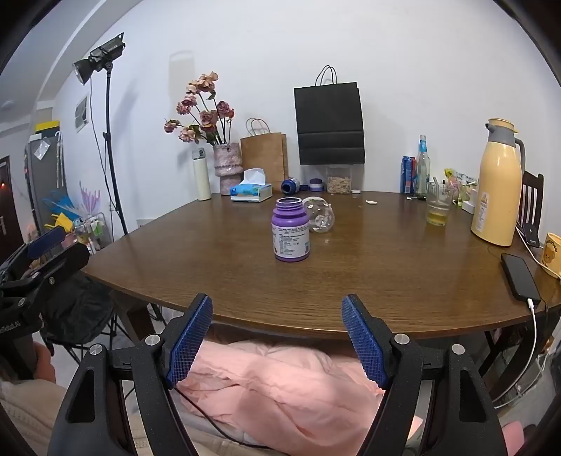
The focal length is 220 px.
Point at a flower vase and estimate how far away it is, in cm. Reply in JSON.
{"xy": [228, 168], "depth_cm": 90.3}
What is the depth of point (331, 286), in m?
0.29
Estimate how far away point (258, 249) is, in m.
0.42
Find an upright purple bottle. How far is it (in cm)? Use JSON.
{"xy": [291, 234], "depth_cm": 34.5}
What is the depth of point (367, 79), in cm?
67.2
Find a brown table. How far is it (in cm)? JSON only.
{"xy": [386, 273], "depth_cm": 30.5}
